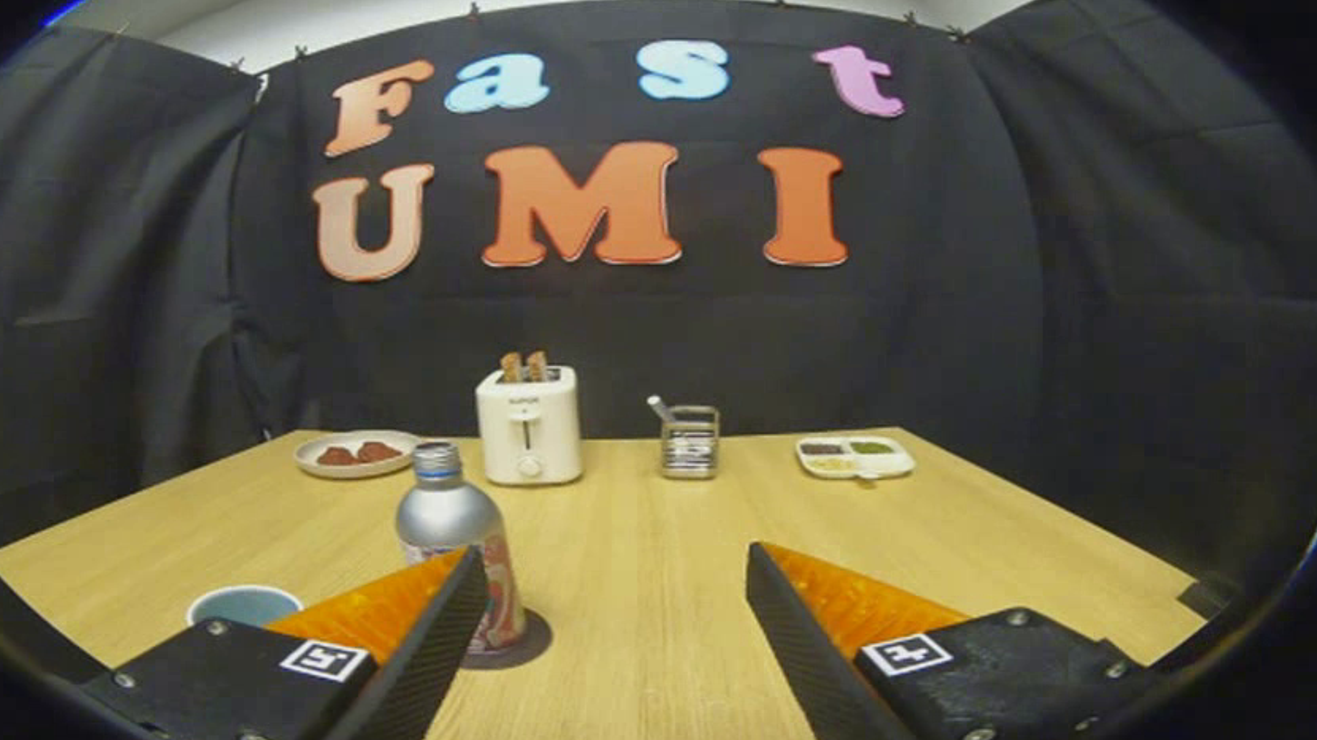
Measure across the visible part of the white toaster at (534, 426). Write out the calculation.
True size ≈ 13.8 cm
Opposite edges: (479, 429), (577, 424)
Size in the image = √((577 − 479)² + (429 − 424)²) = 98 px
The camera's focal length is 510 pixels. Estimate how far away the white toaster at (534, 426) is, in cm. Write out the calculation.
Distance = focal length × true size ÷ size in the image = 510 × 13.8 ÷ 98 = 71.8 cm
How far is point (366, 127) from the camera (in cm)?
90.2
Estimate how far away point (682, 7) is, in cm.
78.9
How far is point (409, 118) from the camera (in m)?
0.894
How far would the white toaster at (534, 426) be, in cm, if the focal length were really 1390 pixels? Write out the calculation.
Distance = focal length × true size ÷ size in the image = 1390 × 13.8 ÷ 98 = 195.7 cm
